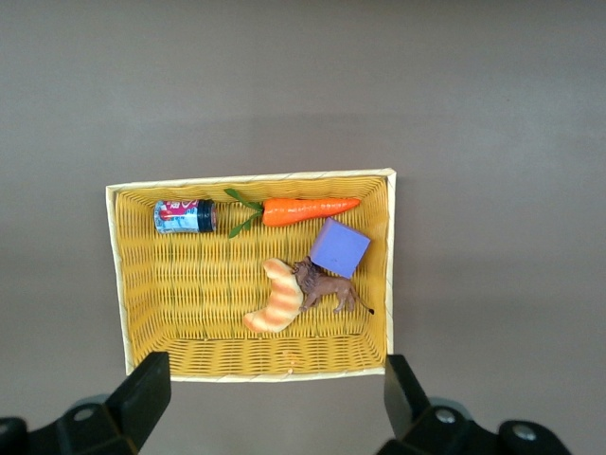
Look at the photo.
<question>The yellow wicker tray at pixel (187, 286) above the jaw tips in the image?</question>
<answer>Yes.</answer>
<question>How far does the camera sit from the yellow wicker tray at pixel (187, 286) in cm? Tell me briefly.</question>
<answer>57.0 cm.</answer>
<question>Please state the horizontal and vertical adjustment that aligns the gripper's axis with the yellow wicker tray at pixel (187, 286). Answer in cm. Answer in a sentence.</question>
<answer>Shift 16.8 cm left and 7.7 cm down.</answer>
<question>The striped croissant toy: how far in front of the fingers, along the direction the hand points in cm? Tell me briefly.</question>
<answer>The striped croissant toy: 36.8 cm.</answer>
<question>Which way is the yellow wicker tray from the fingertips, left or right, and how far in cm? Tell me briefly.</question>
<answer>Should be 16.8 cm left.</answer>
